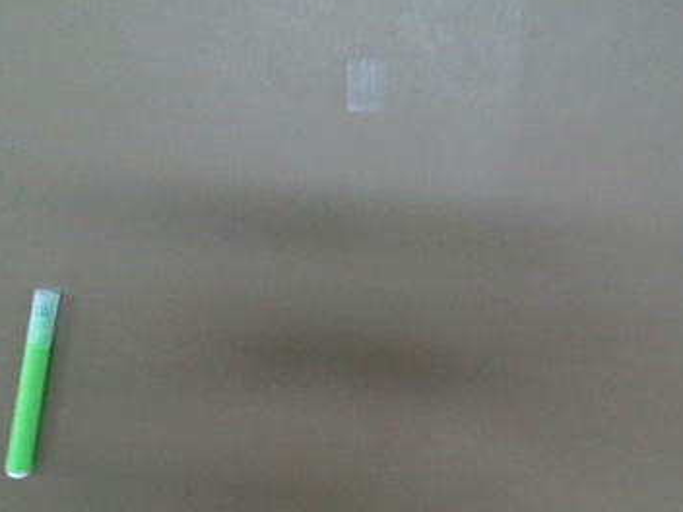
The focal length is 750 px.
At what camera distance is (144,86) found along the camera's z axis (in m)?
0.465

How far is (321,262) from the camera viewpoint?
48.1cm

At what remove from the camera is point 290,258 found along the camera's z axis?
0.482 meters

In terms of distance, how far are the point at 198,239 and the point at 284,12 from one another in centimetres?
15.0

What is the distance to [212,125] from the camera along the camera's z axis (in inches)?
18.41

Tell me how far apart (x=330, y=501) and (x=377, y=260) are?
6.74 inches

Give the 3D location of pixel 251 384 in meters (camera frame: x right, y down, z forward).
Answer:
(-0.059, 0.085, 0.501)

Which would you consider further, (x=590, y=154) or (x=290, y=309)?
(x=290, y=309)

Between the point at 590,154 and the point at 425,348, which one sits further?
the point at 425,348

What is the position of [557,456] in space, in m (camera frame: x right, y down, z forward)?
(0.146, 0.135, 0.499)

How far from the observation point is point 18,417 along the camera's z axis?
0.510 m

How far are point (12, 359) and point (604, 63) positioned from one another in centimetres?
42.4

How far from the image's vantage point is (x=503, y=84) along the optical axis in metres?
0.453

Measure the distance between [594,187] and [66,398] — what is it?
0.371m

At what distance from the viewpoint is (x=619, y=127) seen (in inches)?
17.85

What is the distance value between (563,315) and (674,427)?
110mm

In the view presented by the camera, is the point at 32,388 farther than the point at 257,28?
Yes

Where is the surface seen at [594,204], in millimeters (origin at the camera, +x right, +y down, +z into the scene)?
(159, -32, 464)

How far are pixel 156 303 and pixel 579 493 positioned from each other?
31.1 cm

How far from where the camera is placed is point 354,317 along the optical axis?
1.598 feet

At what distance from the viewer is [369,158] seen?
0.466 metres
